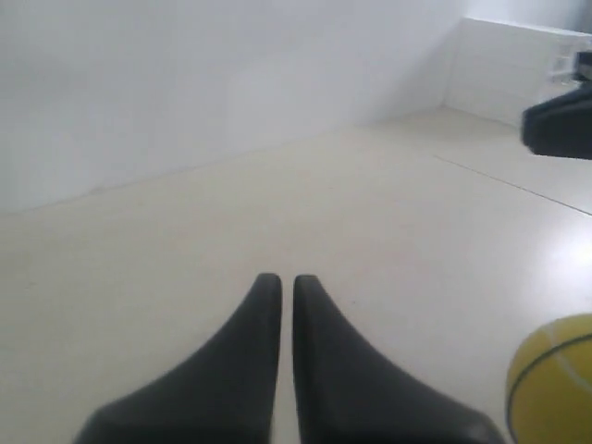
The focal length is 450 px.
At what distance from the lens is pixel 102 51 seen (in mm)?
516

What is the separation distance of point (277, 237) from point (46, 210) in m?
0.279

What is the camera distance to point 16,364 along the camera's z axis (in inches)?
13.82

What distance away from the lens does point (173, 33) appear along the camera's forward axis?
22.51 inches

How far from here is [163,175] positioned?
65.7cm

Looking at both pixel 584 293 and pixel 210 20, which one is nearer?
pixel 584 293

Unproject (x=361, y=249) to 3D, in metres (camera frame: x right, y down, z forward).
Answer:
(0.083, 0.059, 0.563)

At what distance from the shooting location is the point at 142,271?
0.471m

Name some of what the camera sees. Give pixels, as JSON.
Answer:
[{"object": "ball", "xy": [555, 379]}]

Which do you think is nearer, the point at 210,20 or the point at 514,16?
the point at 210,20

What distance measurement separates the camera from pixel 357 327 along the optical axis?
43.6cm

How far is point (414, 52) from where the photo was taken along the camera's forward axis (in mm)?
1032

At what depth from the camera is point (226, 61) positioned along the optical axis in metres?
0.653

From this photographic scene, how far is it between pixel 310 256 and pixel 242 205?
140 mm

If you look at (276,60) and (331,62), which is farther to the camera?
(331,62)

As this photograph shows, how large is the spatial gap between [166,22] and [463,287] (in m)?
0.470

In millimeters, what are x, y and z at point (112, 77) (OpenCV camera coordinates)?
(-213, -146, 539)

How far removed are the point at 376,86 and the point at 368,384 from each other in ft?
3.156
